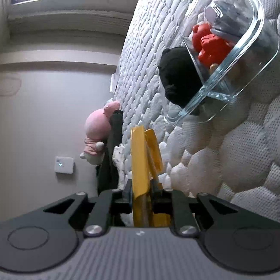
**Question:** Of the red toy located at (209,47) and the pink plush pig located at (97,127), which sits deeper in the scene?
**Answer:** The pink plush pig

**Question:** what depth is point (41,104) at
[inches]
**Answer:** 50.7 in

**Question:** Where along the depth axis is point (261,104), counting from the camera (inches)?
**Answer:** 4.7 in

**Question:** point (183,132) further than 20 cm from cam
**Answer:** Yes

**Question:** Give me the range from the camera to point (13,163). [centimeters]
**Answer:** 103.7 cm

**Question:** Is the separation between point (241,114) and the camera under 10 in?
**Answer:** Yes

